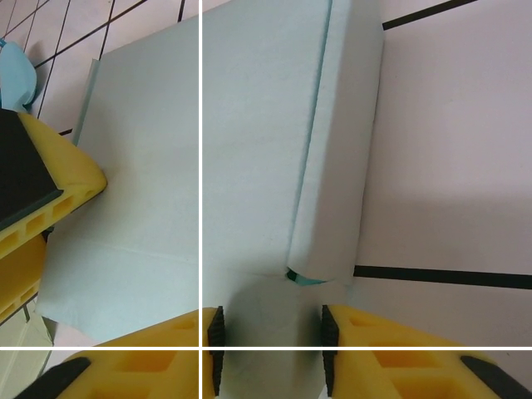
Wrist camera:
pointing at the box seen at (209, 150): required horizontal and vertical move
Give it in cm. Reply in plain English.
Needs 2.2 cm to the left and 3.7 cm up to point at the box seen at (209, 150).
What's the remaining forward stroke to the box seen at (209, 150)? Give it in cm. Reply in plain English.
4.5 cm forward.
